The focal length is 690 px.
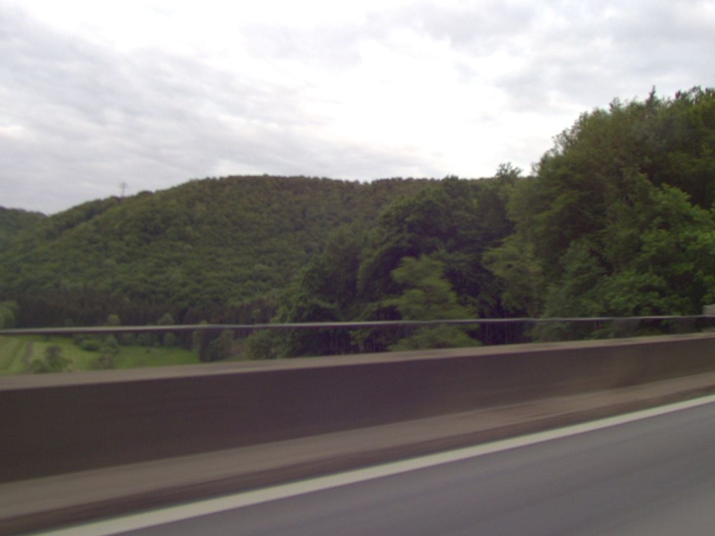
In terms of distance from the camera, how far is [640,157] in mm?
61425

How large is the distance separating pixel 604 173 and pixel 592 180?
338 centimetres

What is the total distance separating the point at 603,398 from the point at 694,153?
197 ft

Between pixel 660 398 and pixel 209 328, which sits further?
pixel 660 398

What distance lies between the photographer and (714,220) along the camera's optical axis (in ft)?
173

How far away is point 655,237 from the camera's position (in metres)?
52.3

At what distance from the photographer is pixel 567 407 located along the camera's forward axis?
8903mm

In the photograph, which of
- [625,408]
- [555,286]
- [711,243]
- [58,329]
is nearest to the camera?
[58,329]

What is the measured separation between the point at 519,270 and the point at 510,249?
7.84 feet

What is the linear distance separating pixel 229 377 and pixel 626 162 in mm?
61396

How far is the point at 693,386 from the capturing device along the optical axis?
1152cm

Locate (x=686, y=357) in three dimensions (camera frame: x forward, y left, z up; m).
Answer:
(12.71, -6.12, -1.62)

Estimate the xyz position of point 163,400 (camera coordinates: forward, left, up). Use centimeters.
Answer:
(587, 167, -110)

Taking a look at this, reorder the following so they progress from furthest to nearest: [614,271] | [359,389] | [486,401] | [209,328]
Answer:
[614,271], [486,401], [359,389], [209,328]

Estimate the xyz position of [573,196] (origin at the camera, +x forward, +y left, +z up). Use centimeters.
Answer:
(6562, -2060, 649)

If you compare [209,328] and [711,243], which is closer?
[209,328]

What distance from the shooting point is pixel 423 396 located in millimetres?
7941

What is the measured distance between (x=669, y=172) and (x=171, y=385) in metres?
66.4

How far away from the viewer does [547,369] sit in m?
9.65

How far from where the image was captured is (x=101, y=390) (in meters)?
5.57

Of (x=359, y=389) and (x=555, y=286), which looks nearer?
(x=359, y=389)

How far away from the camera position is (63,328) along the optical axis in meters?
5.53

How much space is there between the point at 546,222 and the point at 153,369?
65.0 meters
